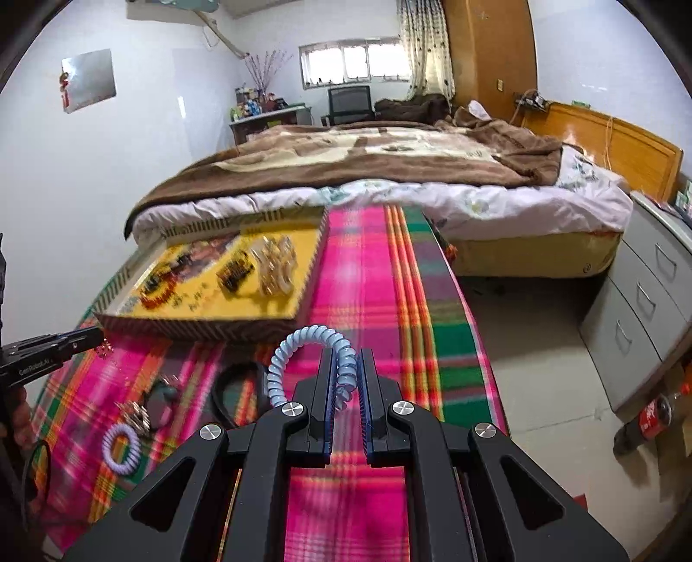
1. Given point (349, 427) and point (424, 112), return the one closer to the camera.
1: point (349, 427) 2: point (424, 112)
1: point (349, 427)
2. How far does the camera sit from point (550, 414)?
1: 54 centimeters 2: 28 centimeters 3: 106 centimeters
1: 54 centimeters
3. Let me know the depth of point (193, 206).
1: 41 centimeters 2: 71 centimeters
2: 71 centimeters
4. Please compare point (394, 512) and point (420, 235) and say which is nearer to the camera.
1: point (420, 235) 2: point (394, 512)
2: point (394, 512)
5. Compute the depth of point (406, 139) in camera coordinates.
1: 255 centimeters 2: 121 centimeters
2: 121 centimeters
